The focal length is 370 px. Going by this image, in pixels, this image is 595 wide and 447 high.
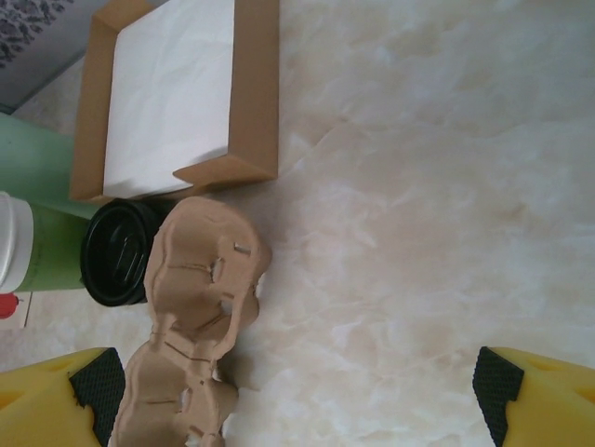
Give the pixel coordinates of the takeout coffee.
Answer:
(116, 251)

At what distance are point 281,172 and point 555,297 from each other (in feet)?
0.638

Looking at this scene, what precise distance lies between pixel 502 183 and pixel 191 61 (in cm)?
27.2

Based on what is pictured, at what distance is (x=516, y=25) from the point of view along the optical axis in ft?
0.698

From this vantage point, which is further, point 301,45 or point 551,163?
point 301,45

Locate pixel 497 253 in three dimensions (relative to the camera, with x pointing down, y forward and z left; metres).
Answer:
(0.014, 0.199, -0.110)

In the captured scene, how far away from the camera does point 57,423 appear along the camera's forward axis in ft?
0.230

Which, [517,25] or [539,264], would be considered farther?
[517,25]

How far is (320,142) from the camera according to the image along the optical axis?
0.899ft

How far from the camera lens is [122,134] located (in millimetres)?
366

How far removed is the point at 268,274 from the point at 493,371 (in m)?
0.205

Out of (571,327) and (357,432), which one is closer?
(571,327)

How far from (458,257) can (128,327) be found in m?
0.310

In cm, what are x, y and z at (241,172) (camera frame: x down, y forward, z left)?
(-4.1, 27.5, 4.2)

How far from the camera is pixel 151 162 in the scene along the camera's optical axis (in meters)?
0.332

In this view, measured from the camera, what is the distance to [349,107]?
0.266m

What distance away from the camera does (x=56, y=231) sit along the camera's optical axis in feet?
1.007

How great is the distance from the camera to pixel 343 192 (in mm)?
256
